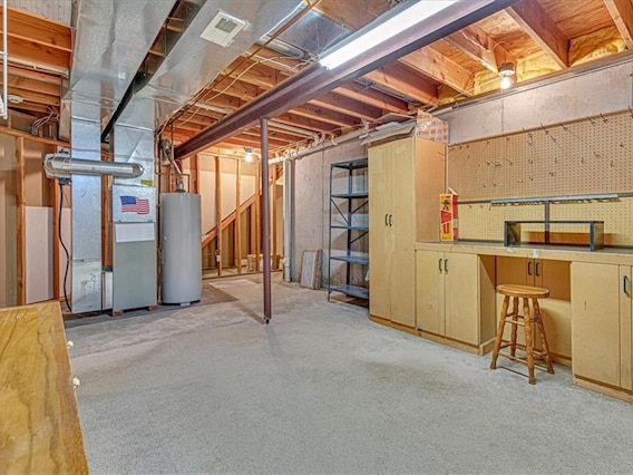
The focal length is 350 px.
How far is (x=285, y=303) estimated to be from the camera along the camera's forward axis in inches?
191

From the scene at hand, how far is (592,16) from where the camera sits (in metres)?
2.56

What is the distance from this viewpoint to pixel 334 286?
550cm

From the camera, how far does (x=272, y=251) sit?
8.19 metres

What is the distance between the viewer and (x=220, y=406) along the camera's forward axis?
2198 mm

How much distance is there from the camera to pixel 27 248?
4.78m

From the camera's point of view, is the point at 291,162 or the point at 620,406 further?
the point at 291,162

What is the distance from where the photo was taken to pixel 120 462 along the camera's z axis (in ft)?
5.63

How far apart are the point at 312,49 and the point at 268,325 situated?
2.75 meters

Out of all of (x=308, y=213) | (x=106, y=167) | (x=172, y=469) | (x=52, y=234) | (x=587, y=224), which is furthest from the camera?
(x=308, y=213)

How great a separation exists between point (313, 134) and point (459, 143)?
274 centimetres

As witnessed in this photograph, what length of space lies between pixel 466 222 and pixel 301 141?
3.68 m

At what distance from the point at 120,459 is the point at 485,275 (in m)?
2.82

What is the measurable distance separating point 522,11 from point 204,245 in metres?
6.74

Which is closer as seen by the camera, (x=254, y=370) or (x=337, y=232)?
(x=254, y=370)

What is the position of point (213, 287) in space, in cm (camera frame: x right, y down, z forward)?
(-179, 87, 621)

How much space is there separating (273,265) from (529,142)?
5986 millimetres

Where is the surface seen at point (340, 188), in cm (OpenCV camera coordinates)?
(39, -78, 559)

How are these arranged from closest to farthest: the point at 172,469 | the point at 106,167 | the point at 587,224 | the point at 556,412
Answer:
the point at 172,469, the point at 556,412, the point at 587,224, the point at 106,167

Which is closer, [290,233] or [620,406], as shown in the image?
[620,406]

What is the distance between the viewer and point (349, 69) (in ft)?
8.97

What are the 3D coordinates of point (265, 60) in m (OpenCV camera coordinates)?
(-0.44, -1.56, 3.10)

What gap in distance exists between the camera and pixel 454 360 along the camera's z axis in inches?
110
